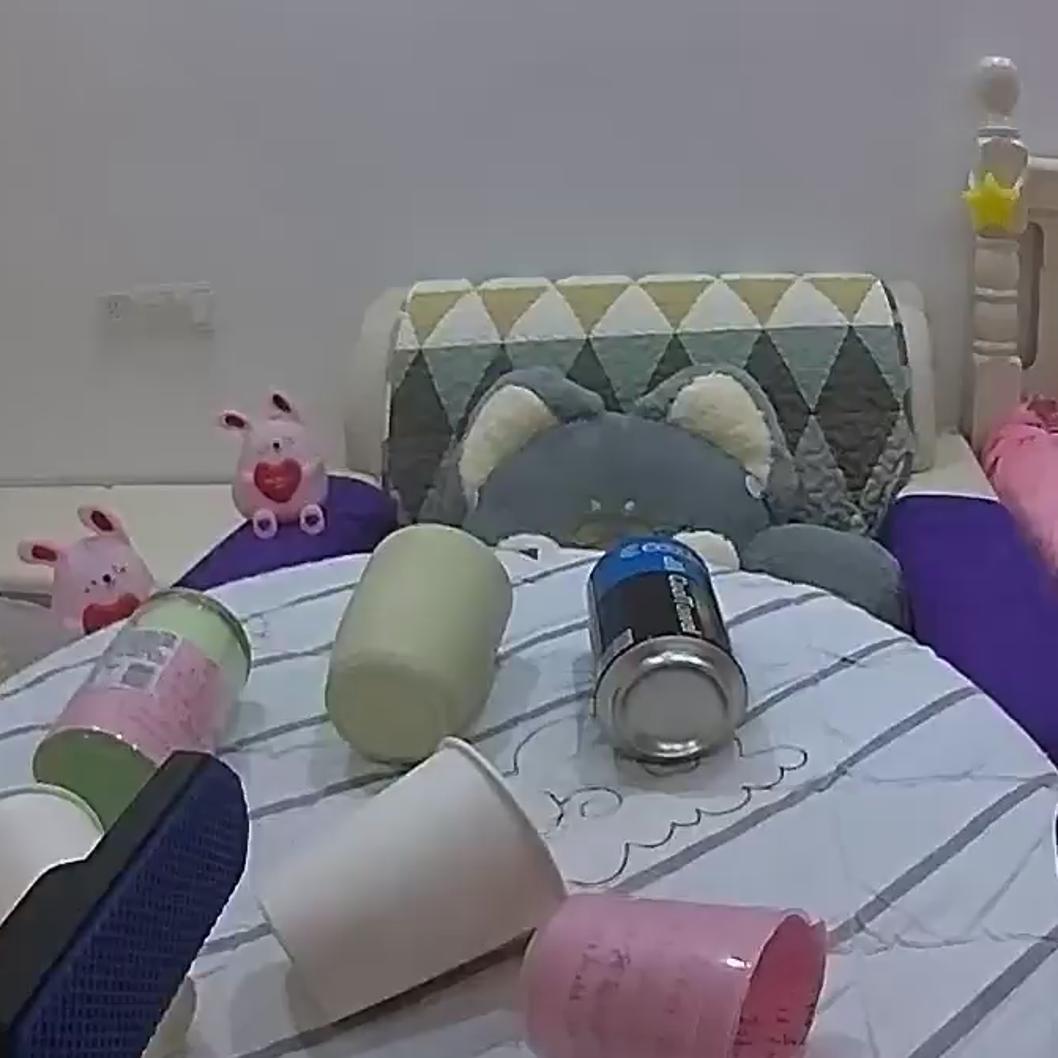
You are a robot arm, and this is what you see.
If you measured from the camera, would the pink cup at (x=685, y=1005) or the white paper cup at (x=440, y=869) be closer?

The pink cup is in front.

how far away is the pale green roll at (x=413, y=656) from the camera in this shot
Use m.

0.394 m, roughly.

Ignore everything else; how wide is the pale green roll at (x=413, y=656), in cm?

About 7.2 cm, judging by the image.

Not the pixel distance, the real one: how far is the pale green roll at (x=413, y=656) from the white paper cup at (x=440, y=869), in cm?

Straight line: 13.5 cm.

